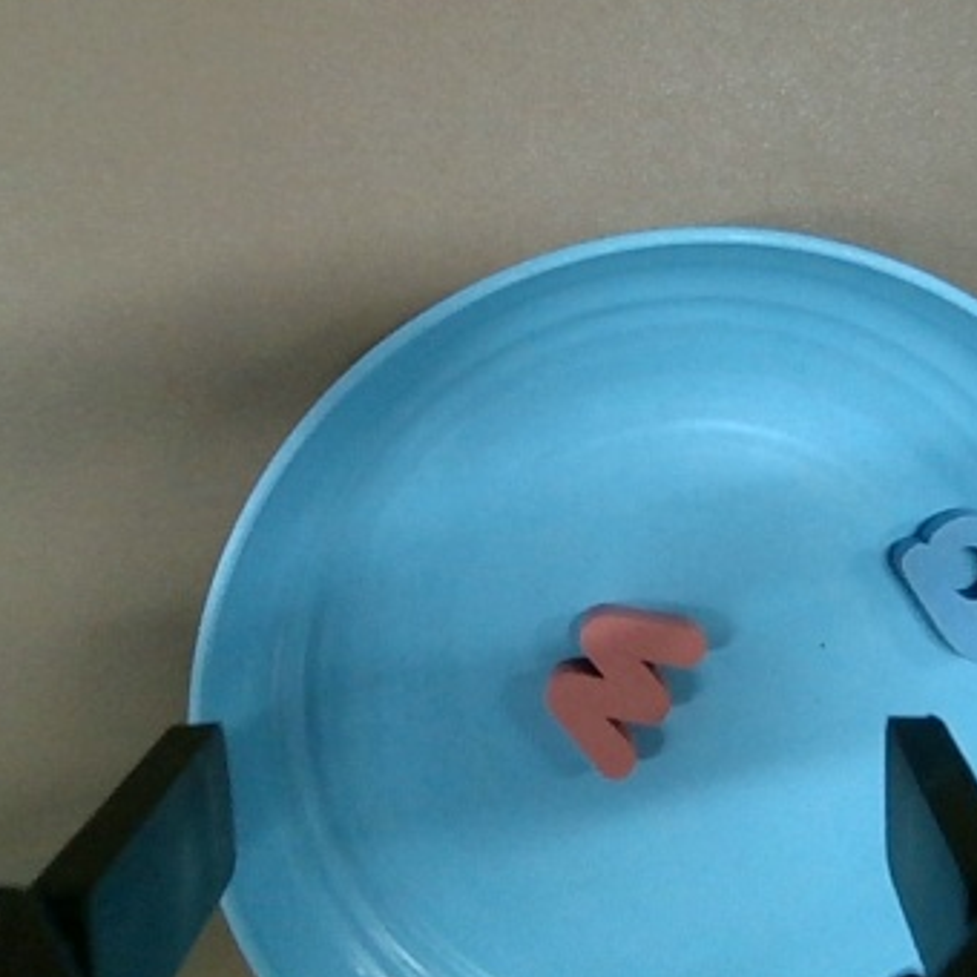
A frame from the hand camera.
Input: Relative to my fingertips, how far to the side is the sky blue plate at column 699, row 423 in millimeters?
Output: right by 25
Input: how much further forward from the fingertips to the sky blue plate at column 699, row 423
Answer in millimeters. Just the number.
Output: 68
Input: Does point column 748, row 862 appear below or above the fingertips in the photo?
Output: below
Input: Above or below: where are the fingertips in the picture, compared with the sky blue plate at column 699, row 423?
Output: below
